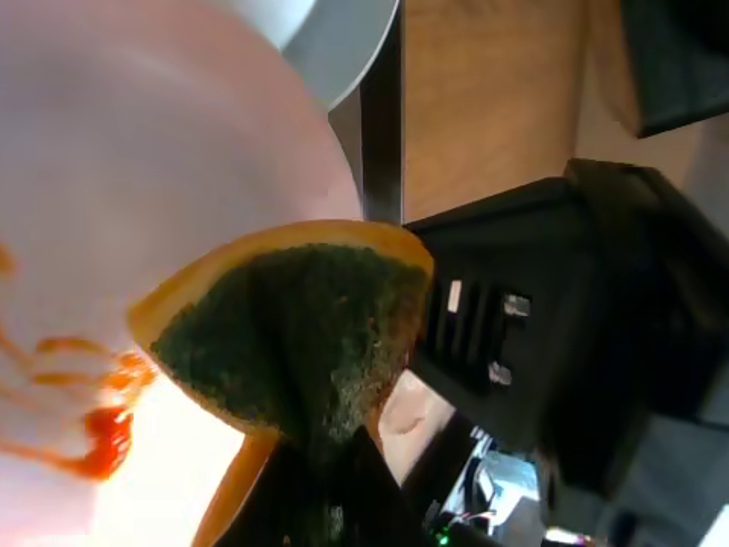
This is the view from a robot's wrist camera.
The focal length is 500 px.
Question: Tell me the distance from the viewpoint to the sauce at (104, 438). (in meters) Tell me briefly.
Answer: Along the camera's viewing axis, the sauce at (104, 438) is 0.118 m out.

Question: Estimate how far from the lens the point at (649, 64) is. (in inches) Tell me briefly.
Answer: Relative to the camera, the point at (649, 64) sits at a depth of 4.2 in.

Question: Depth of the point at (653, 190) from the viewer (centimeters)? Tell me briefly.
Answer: The estimated depth of the point at (653, 190) from the camera is 14.6 cm.

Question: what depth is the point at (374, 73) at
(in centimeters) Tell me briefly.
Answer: Relative to the camera, the point at (374, 73) sits at a depth of 23.1 cm.

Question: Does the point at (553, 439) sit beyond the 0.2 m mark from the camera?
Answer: No

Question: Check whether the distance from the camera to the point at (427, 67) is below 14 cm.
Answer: No

